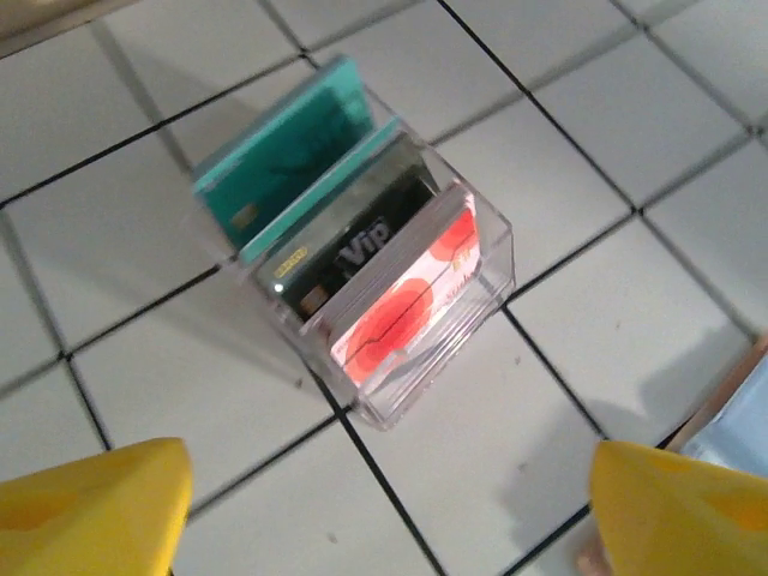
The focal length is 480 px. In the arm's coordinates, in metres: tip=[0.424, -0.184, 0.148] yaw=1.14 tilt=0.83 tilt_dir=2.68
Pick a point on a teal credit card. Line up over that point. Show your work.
Teal credit card: pixel (265, 168)
Going straight down, the gripper lands at: (376, 468)
Gap right in the image ≈ -0.048 m
Gap up in the image ≈ 0.116 m
Image right, in the arm's axes = (cos(yaw), sin(yaw)) = (cos(1.14), sin(1.14)) = (0.418, 0.909)
Image up, in the arm's axes = (-sin(yaw), cos(yaw)) = (-0.909, 0.418)
Move = gap right × image right + gap up × image up = -0.048 × (0.418, 0.909) + 0.116 × (-0.909, 0.418) = (-0.126, 0.005) m
Goal = tip + move = (0.424, -0.184) + (-0.126, 0.005) = (0.298, -0.179) m
Length of the move = √((-0.126)² + 0.005²) = 0.126 m
Lined up before the move (within 0.02 m)? 0.126 ≥ 0.02, so no
